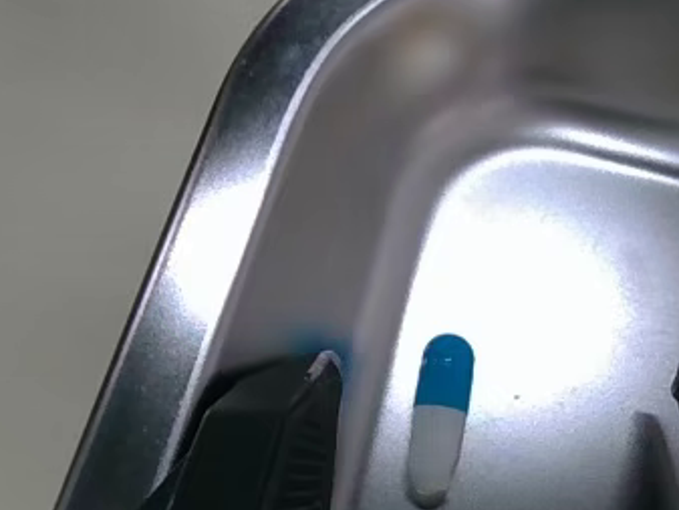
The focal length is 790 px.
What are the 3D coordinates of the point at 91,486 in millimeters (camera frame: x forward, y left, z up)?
(89, 27, -26)

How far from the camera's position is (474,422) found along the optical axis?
11.1 centimetres

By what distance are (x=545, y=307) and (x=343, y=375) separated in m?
0.03

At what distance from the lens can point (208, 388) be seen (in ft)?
0.31

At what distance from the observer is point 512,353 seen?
0.377ft

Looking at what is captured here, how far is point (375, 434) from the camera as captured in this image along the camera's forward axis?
0.11 m

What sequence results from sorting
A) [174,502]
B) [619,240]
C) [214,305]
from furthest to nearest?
1. [619,240]
2. [214,305]
3. [174,502]

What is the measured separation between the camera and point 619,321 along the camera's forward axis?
116mm

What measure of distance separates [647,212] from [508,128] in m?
0.03

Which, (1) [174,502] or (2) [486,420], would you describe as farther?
(2) [486,420]

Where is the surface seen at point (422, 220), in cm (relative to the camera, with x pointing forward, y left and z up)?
(12.4, -1.3, 0.5)

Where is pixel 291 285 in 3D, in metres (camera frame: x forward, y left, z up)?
(0.109, 0.006, -0.004)

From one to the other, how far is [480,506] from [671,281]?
0.154ft

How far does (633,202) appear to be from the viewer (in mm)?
123

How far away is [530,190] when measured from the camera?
12.5 cm

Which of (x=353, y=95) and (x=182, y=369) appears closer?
(x=182, y=369)

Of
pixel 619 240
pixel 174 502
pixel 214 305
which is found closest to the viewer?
pixel 174 502

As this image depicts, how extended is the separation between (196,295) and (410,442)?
3.7 cm

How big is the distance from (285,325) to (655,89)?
0.07m

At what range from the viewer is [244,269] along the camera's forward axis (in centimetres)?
10.1

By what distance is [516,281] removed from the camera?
0.12 metres

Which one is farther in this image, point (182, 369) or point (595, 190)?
point (595, 190)

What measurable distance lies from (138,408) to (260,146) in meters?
0.04
